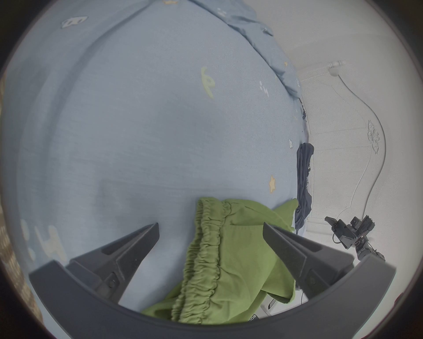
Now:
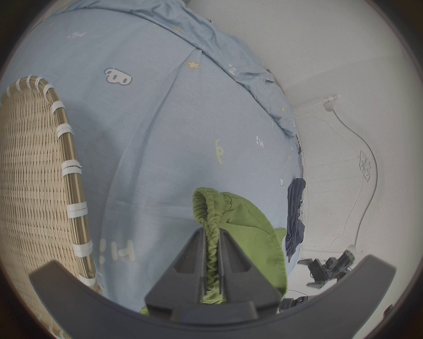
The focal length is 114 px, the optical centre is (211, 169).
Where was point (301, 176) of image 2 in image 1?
[307, 142]
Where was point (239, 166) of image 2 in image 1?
[240, 107]
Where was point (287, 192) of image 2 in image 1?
[296, 157]
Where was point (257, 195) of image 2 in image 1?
[266, 153]
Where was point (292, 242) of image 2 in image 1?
[301, 214]
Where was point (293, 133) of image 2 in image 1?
[297, 93]
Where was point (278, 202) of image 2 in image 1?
[288, 166]
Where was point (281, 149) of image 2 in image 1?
[287, 106]
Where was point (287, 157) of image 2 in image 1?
[293, 117]
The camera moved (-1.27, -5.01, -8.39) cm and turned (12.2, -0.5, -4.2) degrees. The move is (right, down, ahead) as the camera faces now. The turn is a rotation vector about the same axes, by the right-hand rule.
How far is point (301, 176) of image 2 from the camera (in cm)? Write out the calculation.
In image 1: (307, 142)
Lens distortion: too large to triangulate
Depth ≈ 78.9 cm
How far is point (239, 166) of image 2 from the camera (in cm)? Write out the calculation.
In image 1: (240, 107)
Lens distortion: too large to triangulate
Depth ≈ 26.7 cm
